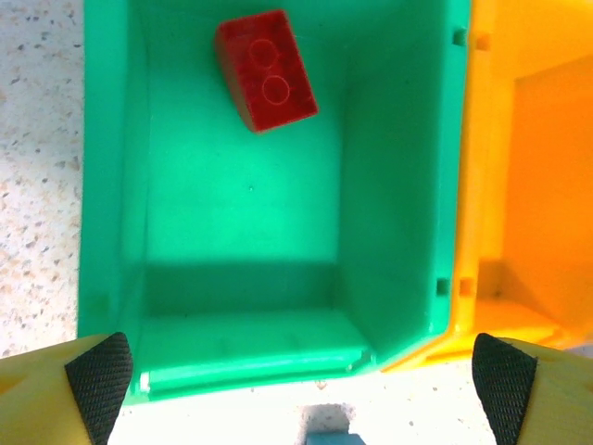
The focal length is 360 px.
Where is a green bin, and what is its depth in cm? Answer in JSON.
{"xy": [279, 255], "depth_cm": 18.9}
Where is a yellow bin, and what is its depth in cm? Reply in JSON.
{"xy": [523, 255], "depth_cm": 21.8}
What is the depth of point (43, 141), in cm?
15.4
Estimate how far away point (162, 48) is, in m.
0.163
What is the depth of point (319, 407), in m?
0.207
